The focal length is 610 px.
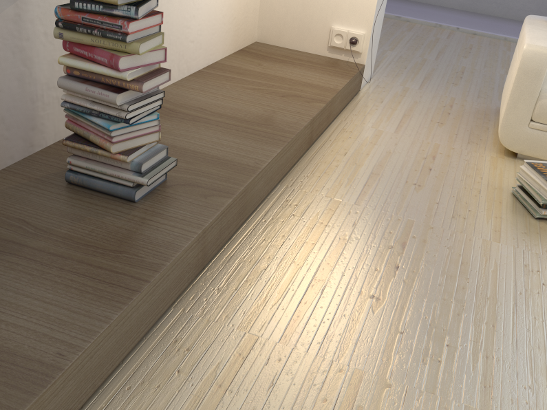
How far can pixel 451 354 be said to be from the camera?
1668mm

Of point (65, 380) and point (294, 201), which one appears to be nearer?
point (65, 380)

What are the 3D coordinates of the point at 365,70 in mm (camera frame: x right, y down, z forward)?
(558, -819, 3700)

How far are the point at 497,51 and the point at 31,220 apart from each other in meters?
4.56

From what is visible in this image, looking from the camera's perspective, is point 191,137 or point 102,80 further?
point 191,137

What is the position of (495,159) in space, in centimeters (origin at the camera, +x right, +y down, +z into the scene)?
(110, -22, 299)

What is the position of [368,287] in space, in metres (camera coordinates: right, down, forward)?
(0.30, 0.26, 1.91)

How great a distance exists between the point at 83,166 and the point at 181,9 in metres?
1.21

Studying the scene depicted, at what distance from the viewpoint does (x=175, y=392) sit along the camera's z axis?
1.44 m

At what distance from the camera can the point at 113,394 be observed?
1.42 metres

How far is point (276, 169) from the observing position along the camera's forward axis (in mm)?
2373

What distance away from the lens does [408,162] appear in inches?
112

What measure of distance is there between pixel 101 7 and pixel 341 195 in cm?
119

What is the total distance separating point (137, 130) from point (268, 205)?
0.64 meters

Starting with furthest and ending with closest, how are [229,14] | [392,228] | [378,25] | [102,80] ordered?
[378,25], [229,14], [392,228], [102,80]

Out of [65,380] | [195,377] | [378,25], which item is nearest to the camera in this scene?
[65,380]

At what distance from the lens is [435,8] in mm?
6625

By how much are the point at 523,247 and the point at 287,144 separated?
0.98 m

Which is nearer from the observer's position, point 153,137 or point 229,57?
point 153,137

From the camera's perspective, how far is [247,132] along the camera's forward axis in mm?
2486

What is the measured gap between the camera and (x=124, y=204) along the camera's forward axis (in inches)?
73.3

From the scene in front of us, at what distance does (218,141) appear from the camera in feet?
7.78

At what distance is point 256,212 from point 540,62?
1.57 meters
